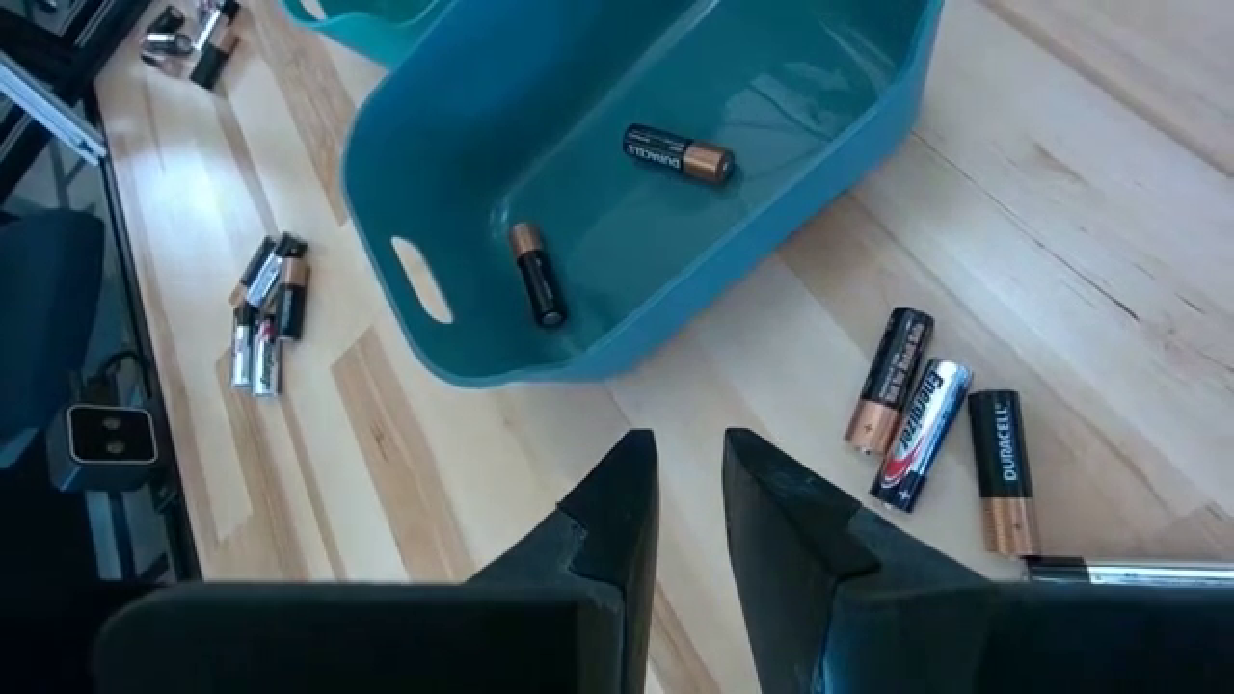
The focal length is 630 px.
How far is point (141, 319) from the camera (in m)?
0.47
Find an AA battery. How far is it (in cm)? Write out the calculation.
Pixel: (267, 347)
Edges: (267, 317), (267, 396)
Size in pixels = 396 - 317 = 79 px
Real size ~ 4.7 cm
Distance from the camera = focal length * real size / size in pixels = 630 * 4.7 / 79 = 37.5 cm
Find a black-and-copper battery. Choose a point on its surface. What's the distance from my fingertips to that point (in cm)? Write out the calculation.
Where the fingertips would meet: at (687, 460), depth ~ 10.9 cm
Black-and-copper battery: at (911, 326), depth ~ 20.5 cm
Forward = object depth - fingertip depth = 20.5 - 10.9 = 9.6 cm
Right of the fingertips ~ 8.3 cm
Down from the fingertips ~ -2.7 cm
Straight-line distance = sqrt(forward**2 + right**2 + down**2) = sqrt(9.6**2 + 8.3**2 + (-2.7)**2) = 13.0 cm
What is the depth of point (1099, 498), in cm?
18.2
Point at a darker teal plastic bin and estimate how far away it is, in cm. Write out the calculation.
Pixel: (781, 78)
Edges: (348, 193), (837, 193)
Size in pixels = 837 - 348 = 489 px
Real size ~ 18.7 cm
Distance from the camera = focal length * real size / size in pixels = 630 * 18.7 / 489 = 24.1 cm
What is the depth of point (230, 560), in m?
0.36
